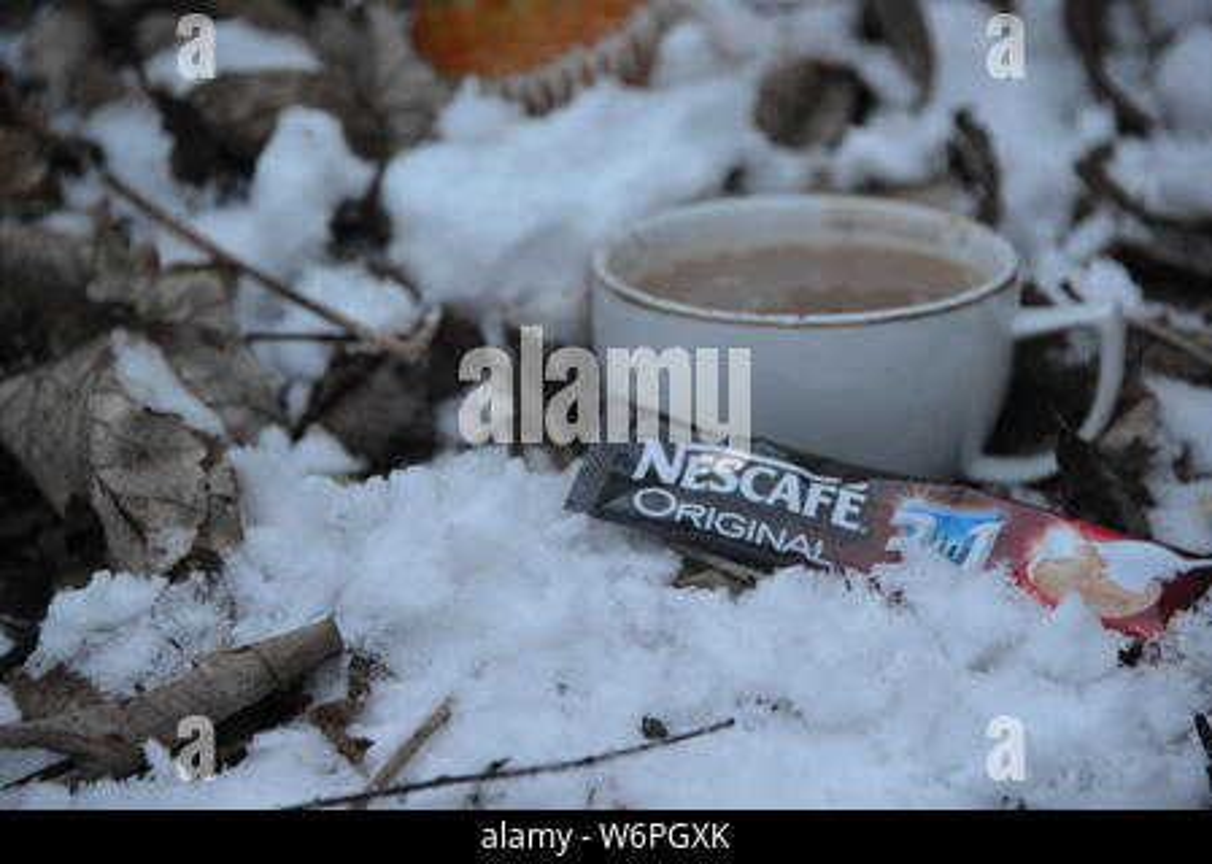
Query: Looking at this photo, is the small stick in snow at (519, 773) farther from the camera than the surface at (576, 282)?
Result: no
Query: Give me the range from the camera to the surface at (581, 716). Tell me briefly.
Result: About 38 cm from the camera.
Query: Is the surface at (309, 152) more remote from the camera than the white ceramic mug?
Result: yes
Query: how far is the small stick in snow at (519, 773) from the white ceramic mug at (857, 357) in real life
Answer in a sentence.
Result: It's about 12 cm.
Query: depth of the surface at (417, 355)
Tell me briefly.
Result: Close to 48 cm.
